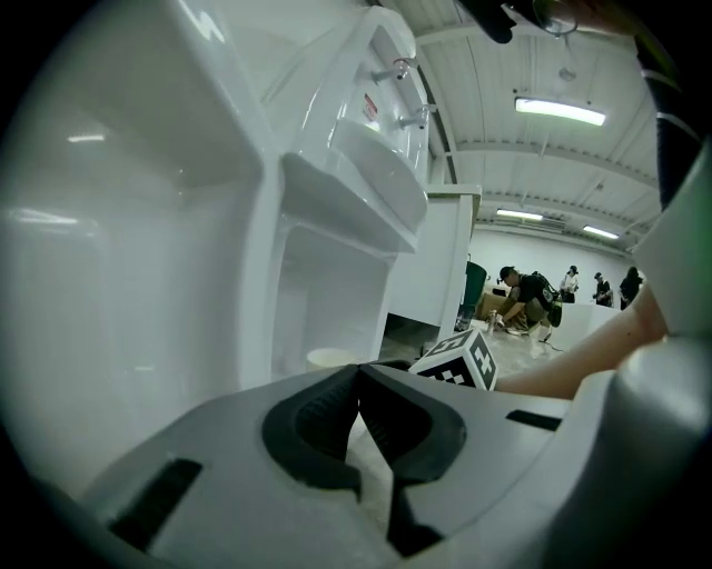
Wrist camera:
<question>Depth to the spot at (273, 409), please. (in centimetres)</question>
<answer>Looks like 6 cm.</answer>
<question>Tell me which of the spot at (305, 173) and the spot at (328, 233) sits nearer to the lens.</question>
<answer>I'd say the spot at (305, 173).</answer>
<question>If you measured from the camera, would the spot at (337, 220) or the spot at (491, 160) be closer?</question>
<answer>The spot at (337, 220) is nearer.</answer>
<question>does the spot at (404, 366) sit closer to the lens than the spot at (394, 201) does
Return a boolean.</question>
<answer>false</answer>
